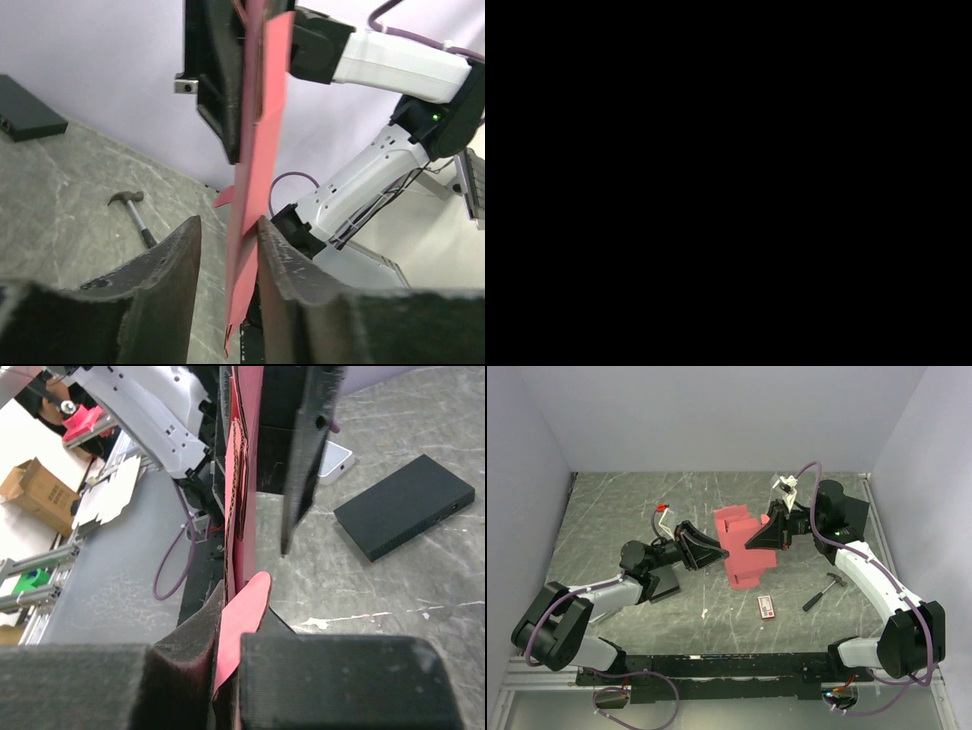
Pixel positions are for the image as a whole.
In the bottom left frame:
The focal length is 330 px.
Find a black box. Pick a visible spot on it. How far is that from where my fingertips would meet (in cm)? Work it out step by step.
Where the fingertips would meet: pixel (242, 588), depth ≈ 14.9 cm
Black box: pixel (404, 506), depth ≈ 45.4 cm
Forward = object depth - fingertip depth = 45.4 - 14.9 = 30.5 cm
Right of the fingertips ≈ 21.2 cm
Down from the fingertips ≈ -7.4 cm
Straight-line distance = √(forward² + right² + down²) = √(30.5² + 21.2² + (-7.4)²) = 37.9 cm
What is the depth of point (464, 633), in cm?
35.8
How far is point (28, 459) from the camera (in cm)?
248.9
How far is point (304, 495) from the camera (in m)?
0.197
